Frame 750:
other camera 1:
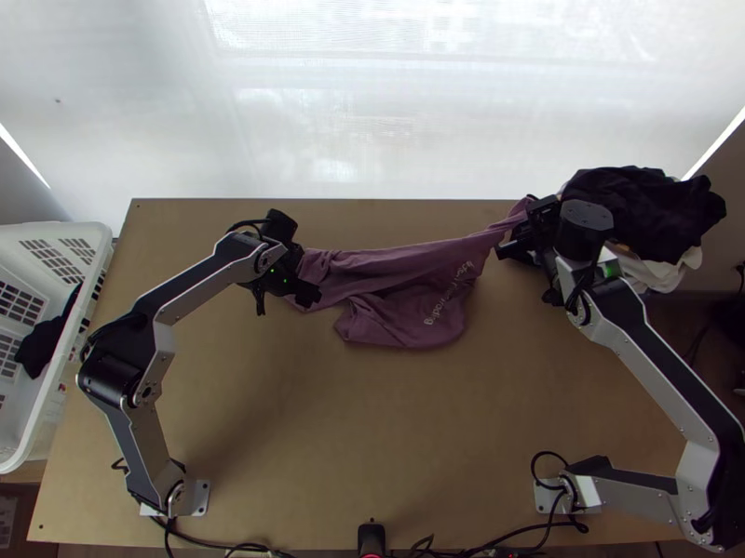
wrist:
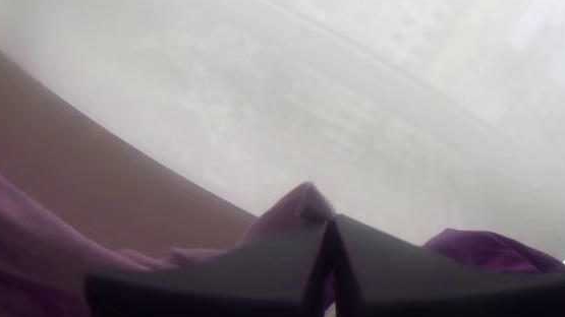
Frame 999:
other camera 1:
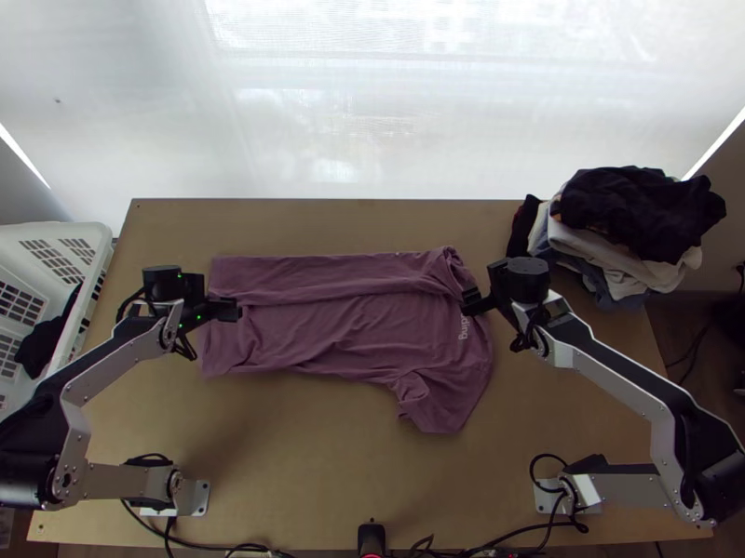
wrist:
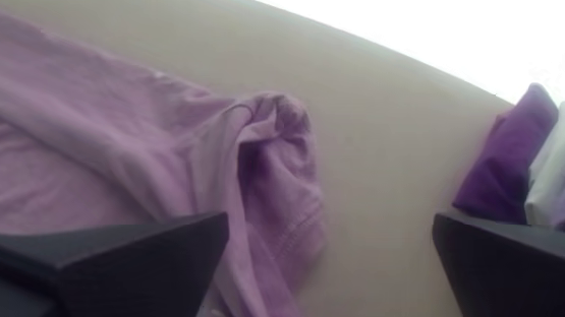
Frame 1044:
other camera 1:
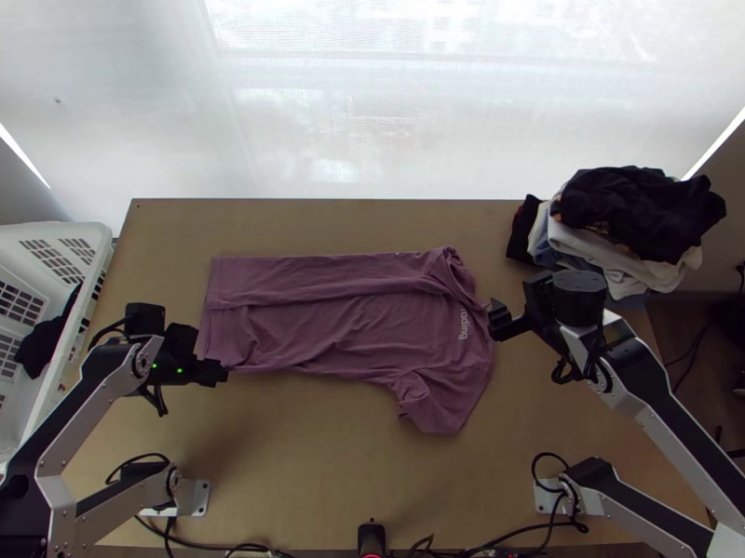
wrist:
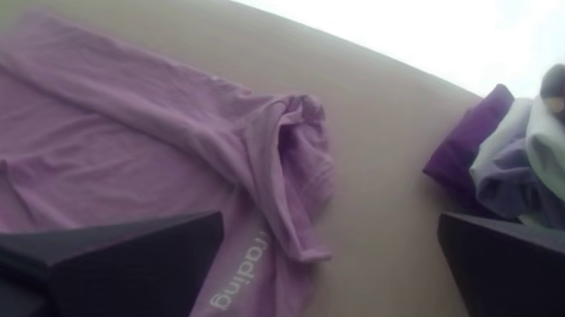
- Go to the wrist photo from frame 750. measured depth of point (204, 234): 0.400m
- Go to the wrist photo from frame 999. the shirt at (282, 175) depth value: 0.212m
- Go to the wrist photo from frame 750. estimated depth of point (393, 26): 0.434m
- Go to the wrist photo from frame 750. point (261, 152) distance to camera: 0.591m
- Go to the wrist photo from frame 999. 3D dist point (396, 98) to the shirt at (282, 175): 0.153m
